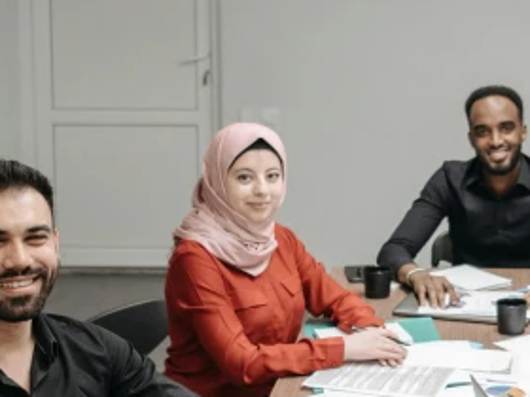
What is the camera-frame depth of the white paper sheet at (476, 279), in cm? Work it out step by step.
Opposite edges: (431, 270), (511, 286)
True size parallel to the image plane ≈ 24.4 cm
Apparent size = sqrt((511 - 431)^2 + (286 - 270)^2) = 82 px
Focal length ≈ 1270 px
Depth = focal length * true size / apparent size = 1270 * 24.4 / 82 = 377.9 cm
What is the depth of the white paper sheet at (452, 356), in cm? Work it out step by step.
Opposite edges: (407, 348), (512, 360)
True size parallel to the image plane ≈ 24.3 cm
Apparent size = sqrt((512 - 407)^2 + (360 - 348)^2) = 106 px
Depth = focal length * true size / apparent size = 1270 * 24.3 / 106 = 291.1 cm
